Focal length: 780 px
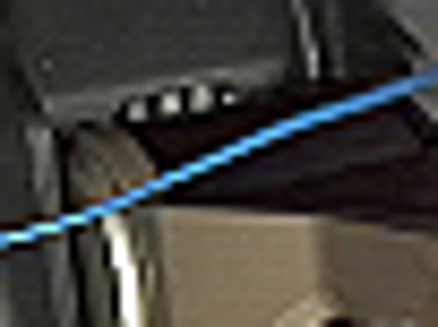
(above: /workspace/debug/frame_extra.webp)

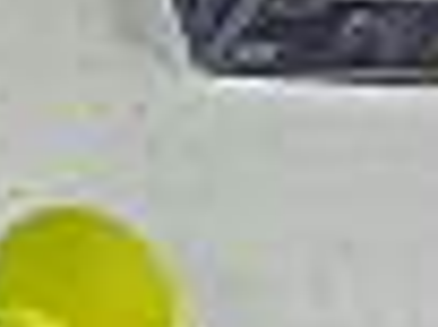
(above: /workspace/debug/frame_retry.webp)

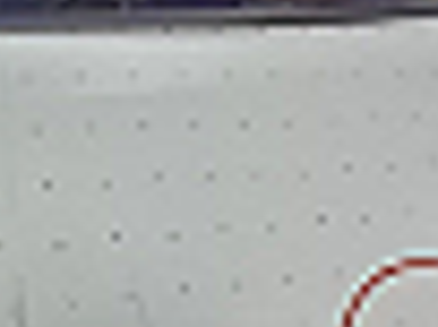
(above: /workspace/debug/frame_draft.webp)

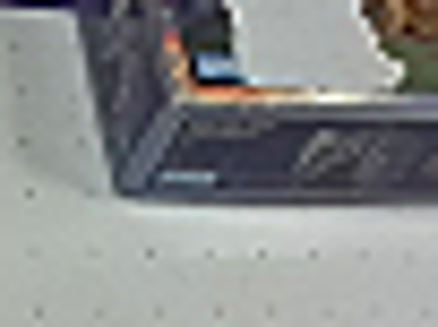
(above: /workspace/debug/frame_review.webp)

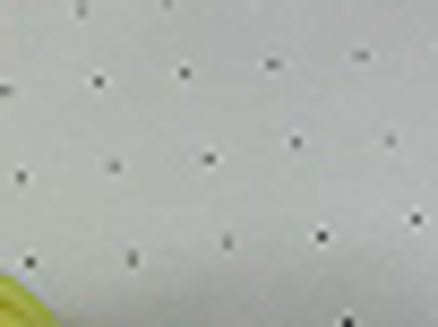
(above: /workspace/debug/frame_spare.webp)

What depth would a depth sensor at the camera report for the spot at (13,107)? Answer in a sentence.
The camera sees the spot at (13,107) at a depth of 21.1 cm.
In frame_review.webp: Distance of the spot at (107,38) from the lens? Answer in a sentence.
The distance from the camera to the spot at (107,38) comes out to 33.9 cm.
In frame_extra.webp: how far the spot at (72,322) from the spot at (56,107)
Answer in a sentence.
The spot at (72,322) and the spot at (56,107) are 12.4 cm apart.
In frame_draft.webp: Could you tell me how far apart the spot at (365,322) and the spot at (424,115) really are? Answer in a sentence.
The Euclidean distance from the spot at (365,322) to the spot at (424,115) measures 12.2 cm.
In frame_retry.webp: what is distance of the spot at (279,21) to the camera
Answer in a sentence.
Along the camera's viewing axis, the spot at (279,21) is 42.5 cm out.
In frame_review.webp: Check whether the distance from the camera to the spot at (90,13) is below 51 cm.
yes
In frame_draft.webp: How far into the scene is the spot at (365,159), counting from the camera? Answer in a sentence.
The photo places the spot at (365,159) at a depth of 39.5 cm.
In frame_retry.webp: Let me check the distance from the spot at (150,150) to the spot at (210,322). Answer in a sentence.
The real-world distance between the spot at (150,150) and the spot at (210,322) is approximately 9.4 cm.
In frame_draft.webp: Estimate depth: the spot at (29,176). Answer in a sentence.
The spot at (29,176) has a depth from the camera of 31.2 cm.
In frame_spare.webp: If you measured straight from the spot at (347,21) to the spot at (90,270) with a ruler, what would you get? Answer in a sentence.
The straight-line distance between the spot at (347,21) and the spot at (90,270) is 10.9 cm.
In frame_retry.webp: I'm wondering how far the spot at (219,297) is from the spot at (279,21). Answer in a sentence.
The distance from the spot at (279,21) to the spot at (219,297) is 14.6 cm.
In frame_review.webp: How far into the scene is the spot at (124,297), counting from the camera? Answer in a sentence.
Measured from the camera, the spot at (124,297) is 31.2 cm away.
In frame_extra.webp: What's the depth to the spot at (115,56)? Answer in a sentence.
The depth of the spot at (115,56) is 42.5 cm.
